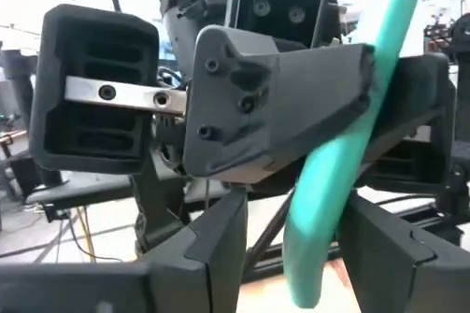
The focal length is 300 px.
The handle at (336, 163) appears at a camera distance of seventy-eight millimetres.
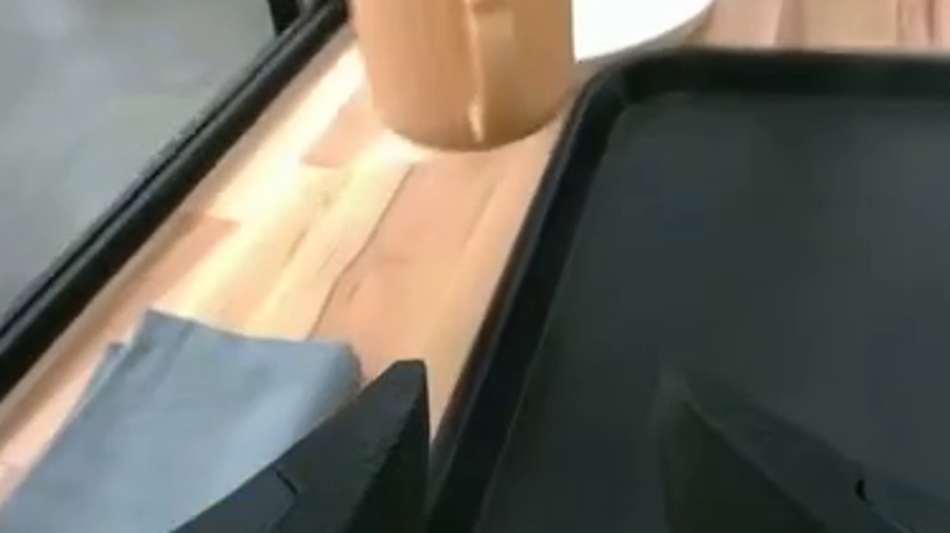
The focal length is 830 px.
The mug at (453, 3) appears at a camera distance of three hundred ninety-four millimetres.
